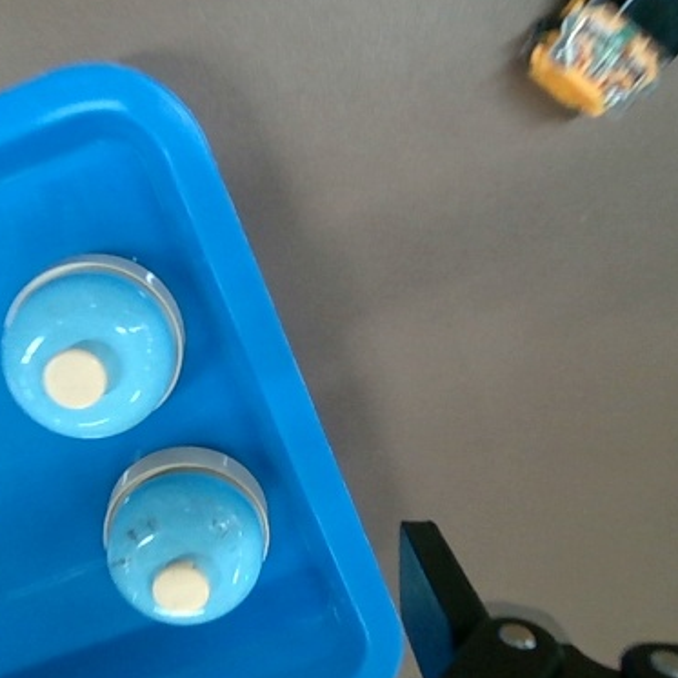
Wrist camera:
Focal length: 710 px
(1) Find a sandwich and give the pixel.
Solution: sandwich not found
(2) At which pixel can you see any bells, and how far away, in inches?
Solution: 91,349, 8.9 inches
